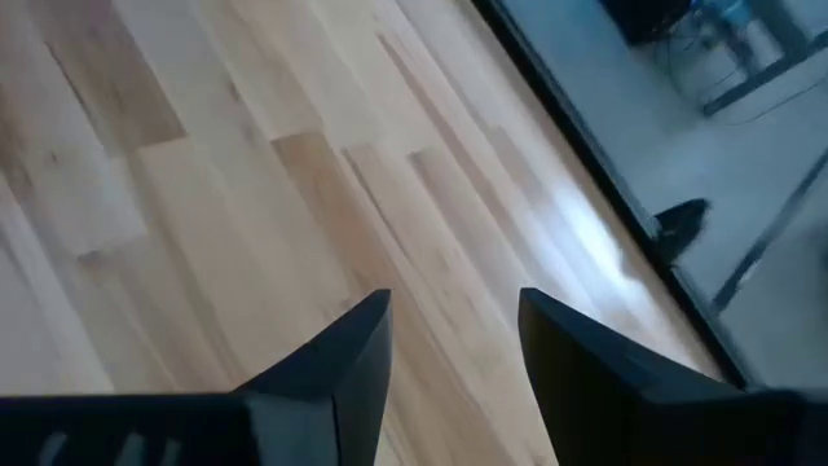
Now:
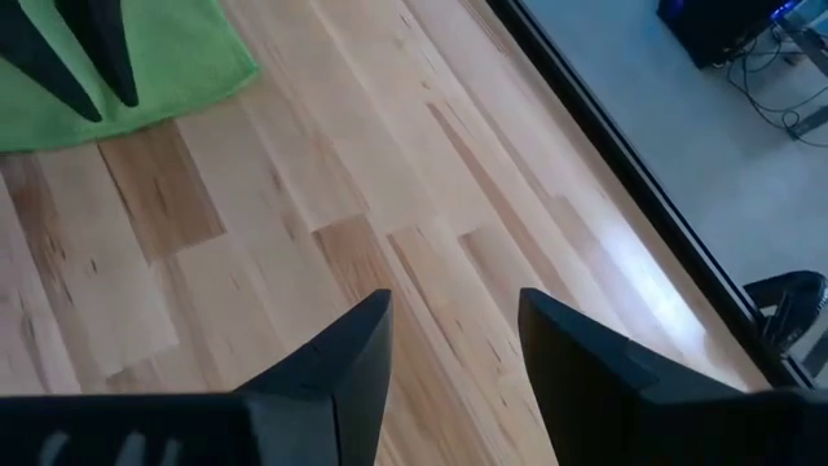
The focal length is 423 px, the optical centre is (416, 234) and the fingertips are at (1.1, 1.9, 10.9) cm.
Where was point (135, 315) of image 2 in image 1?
[100, 205]
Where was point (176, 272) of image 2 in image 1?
[139, 169]
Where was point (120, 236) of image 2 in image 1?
[77, 130]
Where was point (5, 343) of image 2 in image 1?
out of view
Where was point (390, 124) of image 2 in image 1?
[342, 51]
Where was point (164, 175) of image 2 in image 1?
[120, 77]
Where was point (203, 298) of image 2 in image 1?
[169, 194]
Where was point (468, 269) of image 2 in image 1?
[417, 184]
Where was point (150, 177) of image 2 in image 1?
[105, 78]
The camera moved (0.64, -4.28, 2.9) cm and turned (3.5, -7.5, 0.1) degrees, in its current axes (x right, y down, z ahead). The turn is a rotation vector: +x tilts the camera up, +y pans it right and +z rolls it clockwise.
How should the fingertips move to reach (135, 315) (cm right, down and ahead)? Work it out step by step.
In image 1: (100, 205)
Lens distortion: small
Without the rotation = (100, 205) rotated by (-3.5, 7.5, -0.1) degrees = (180, 233)
Shift in y = 233 − 315 = -82 px
Pixels from centre = 233 − 234 = -1 px
Depth = (focal length × move down − pixels from centre × move ahead) / shift = (423 × (-4.28) − (-1) × 2.9) / (-82) = (-1810.44 − (-2.9)) / (-82) = -1807.54 / (-82) = 22.0 cm
Right of the camera ≈ -14.8 cm
Down from the camera ≈ 4.3 cm
From the fingertips = (right, down, depth) − fingertips = (-14.8, 4.3, 22.0) − (1.1, 1.9, 10.9) = (-15.9, 2.4, 11.1) cm
Between the fingers? no
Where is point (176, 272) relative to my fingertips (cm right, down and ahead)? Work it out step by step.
In image 1: (139, 169)
Lens distortion: small
Without the rotation = (139, 169) rotated by (-3.5, 7.5, -0.1) degrees = (214, 199)
Shift in y = 199 − 272 = -73 px
Pixels from centre = 199 − 234 = -35 px
Depth = (focal length × move down − pixels from centre × move ahead) / shift = (423 × (-4.28) − (-35) × 2.9) / (-73) = (-1810.44 − (-101.5)) / (-73) = -1708.94 / (-73) = 23.4 cm
Right of the camera = (x − centre x) × depth / focal length = (176 − 416) × 23.4 / 423 = -13.3 cm
Down from the camera = (y − centre y) × depth / focal length = (272 − 234) × 23.4 / 423 = 2.1 cm
From the fingertips = (right, down, depth) − fingertips = (-13.3, 2.1, 23.4) − (1.1, 1.9, 10.9) = (-14.4, 0.2, 12.5) cm
Between the fingers? no
